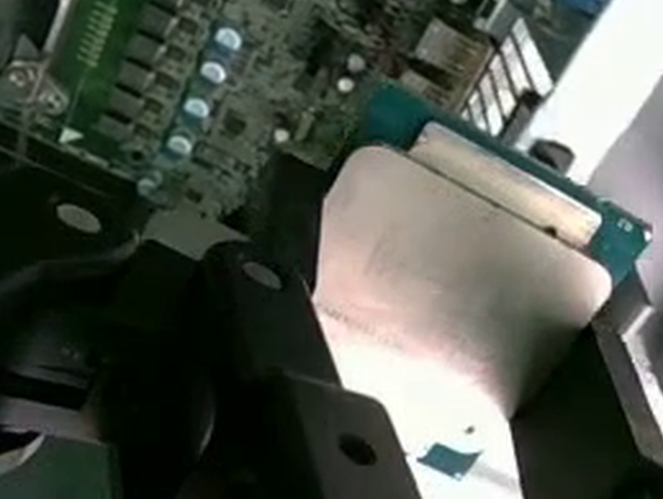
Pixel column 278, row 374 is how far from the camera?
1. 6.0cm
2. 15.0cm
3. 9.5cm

3

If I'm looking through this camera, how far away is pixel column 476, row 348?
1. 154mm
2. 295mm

1

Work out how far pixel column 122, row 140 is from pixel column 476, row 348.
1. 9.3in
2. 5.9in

1

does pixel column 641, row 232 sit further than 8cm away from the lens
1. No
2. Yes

2

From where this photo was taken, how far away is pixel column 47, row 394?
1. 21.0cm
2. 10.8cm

2

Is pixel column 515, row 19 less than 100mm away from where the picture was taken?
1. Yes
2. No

2

